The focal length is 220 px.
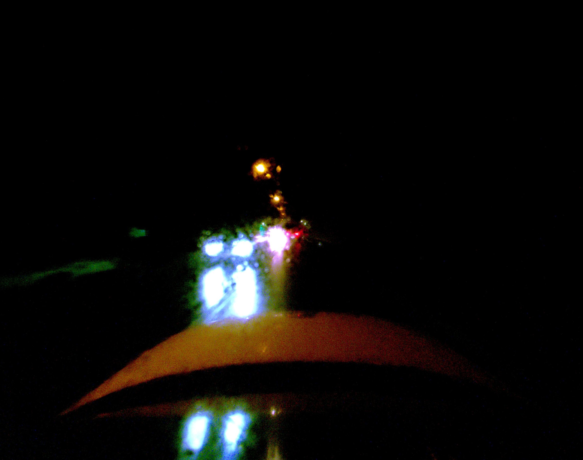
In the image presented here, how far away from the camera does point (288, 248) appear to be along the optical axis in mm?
28918

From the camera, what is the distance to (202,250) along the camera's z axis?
49.7 ft

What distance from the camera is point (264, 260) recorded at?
35.9 ft

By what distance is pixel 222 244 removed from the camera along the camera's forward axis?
1253 cm

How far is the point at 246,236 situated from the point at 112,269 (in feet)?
20.8

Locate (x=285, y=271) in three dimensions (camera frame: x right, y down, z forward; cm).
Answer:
(-37, 161, 828)

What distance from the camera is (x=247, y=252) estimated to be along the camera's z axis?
42.2 ft

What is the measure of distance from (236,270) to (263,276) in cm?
533

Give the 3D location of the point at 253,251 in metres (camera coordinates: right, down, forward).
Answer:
(-2.52, 1.33, 12.94)

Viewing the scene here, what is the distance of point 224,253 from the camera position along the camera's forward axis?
12.5 meters

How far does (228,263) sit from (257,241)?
2050mm

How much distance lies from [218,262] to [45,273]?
275 inches

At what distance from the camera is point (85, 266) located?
692 centimetres

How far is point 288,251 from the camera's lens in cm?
2889

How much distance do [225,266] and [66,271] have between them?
6706 mm

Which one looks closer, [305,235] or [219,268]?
[219,268]

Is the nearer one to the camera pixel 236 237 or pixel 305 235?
pixel 236 237

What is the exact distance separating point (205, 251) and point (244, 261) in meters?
4.34

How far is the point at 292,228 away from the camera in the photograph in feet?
95.4

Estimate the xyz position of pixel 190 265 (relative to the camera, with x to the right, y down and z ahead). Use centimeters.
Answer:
(-490, 168, 1017)
